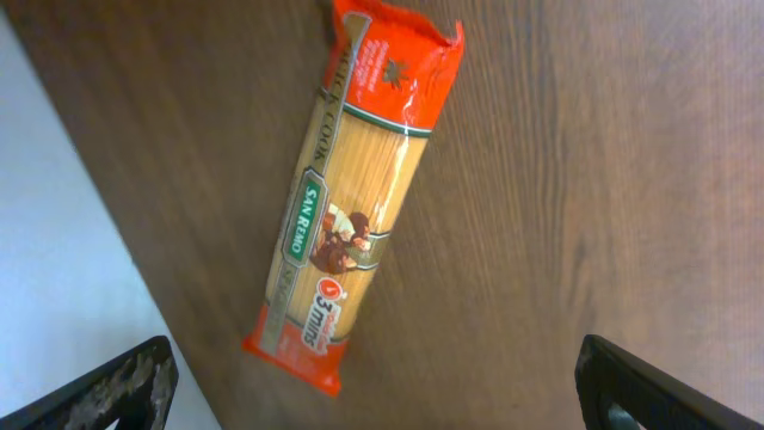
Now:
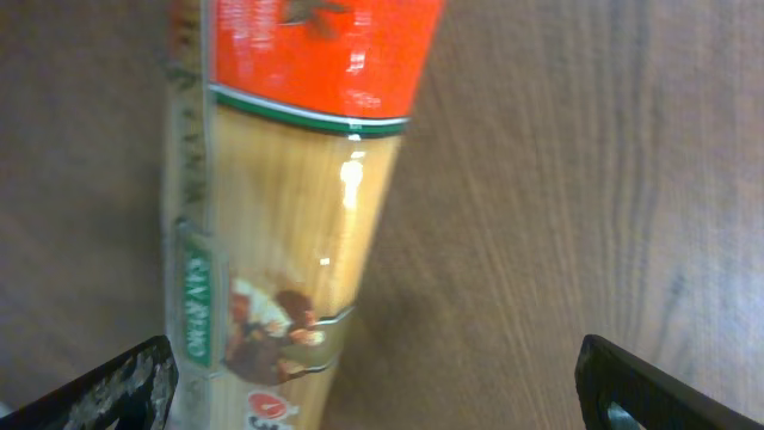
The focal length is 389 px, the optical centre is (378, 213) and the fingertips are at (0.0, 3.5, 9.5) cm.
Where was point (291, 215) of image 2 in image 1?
[366, 171]
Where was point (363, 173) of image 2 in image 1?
[407, 153]
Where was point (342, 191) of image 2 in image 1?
[395, 161]
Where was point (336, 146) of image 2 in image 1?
[397, 138]
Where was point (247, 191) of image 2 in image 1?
[347, 156]
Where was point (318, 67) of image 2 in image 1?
[394, 101]
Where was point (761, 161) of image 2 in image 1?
[620, 178]
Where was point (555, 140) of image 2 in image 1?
[511, 153]
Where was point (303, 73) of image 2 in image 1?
[387, 103]
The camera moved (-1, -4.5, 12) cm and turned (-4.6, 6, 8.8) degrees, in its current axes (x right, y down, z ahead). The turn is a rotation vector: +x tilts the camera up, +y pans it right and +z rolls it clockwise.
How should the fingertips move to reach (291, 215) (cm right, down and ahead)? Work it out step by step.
In image 1: (366, 171)
Lens distortion: small
Corrected for the turn = (366, 171) rotated by (4.6, -6, -8.8) degrees = (316, 144)
Disparity in y = 144 - 215 = -71 px
Pixels from centre = 144 - 213 = -69 px
Depth = (focal length × move down - pixels from centre × move ahead) / disparity = (389 × (-4.5) - (-69) × 12) / (-71) = (-1750.5 - (-828)) / (-71) = -922.5 / (-71) = 13.0 cm
Right of the camera = (x - centre x) × depth / focal length = (291 - 378) × 13.0 / 389 = -2.9 cm
Down from the camera = (y - centre y) × depth / focal length = (215 - 213) × 13.0 / 389 = 0.1 cm
From the fingertips = (right, down, depth) - fingertips = (-2.9, 0.1, 13.0) - (0.0, 3.5, 9.5) = (-2.9, -3.4, 3.5) cm
Between the fingers? no
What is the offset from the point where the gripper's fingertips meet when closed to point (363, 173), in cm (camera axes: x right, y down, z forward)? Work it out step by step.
In image 1: (407, 153)
Lens distortion: small
Corrected for the turn = (407, 153) rotated by (4.6, -6, -8.8) degrees = (354, 120)
Disparity in y = 120 - 173 = -53 px
Pixels from centre = 120 - 213 = -93 px
Depth = (focal length × move down - pixels from centre × move ahead) / disparity = (389 × (-4.5) - (-93) × 12) / (-53) = (-1750.5 - (-1116)) / (-53) = -634.5 / (-53) = 12.0 cm
Right of the camera = (x - centre x) × depth / focal length = (363 - 378) × 12.0 / 389 = -0.5 cm
Down from the camera = (y - centre y) × depth / focal length = (173 - 213) × 12.0 / 389 = -1.2 cm
From the fingertips = (right, down, depth) - fingertips = (-0.5, -1.2, 12.0) - (0.0, 3.5, 9.5) = (-0.5, -4.7, 2.5) cm
Between the fingers? no
